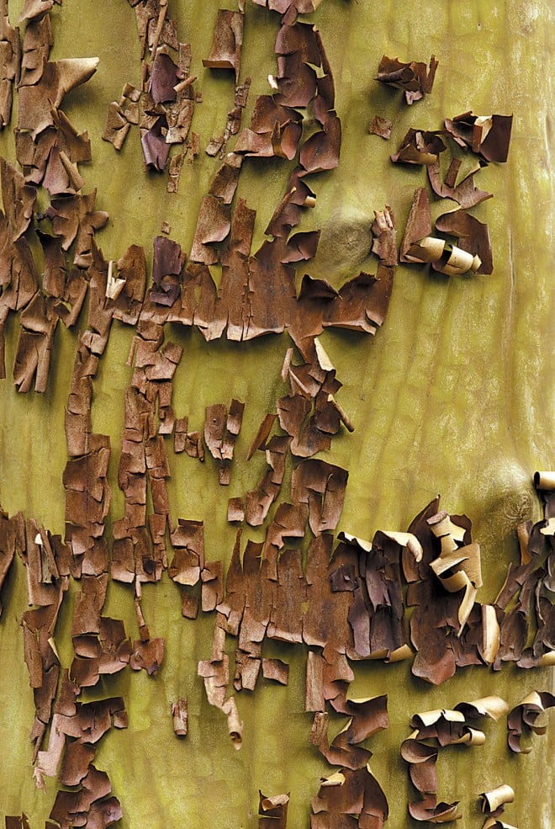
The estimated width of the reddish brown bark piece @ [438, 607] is 3 cm.
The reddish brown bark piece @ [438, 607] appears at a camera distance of 73 cm.
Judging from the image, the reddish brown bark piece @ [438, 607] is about 8 cm long.
